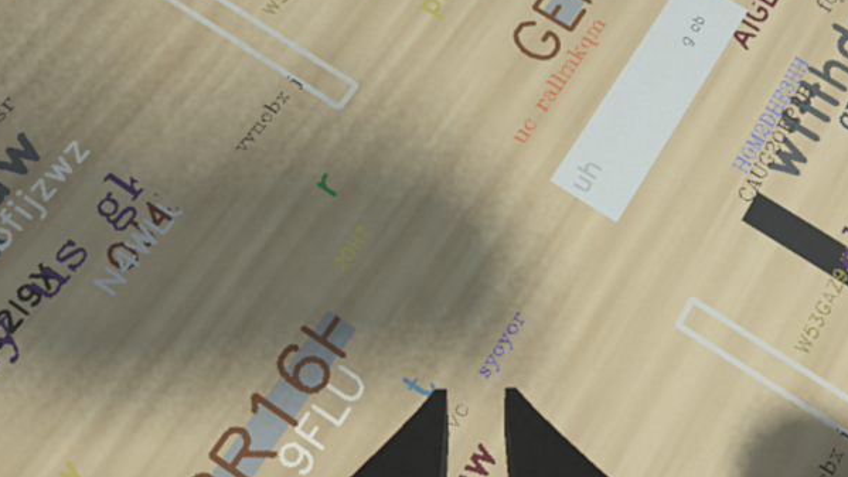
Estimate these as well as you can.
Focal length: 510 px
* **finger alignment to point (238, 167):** 6.4 cm left / 3.7 cm up.
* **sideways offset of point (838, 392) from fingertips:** 9.5 cm right.
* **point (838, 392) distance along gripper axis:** 2.6 cm.
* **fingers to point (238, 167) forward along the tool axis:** 5.2 cm.
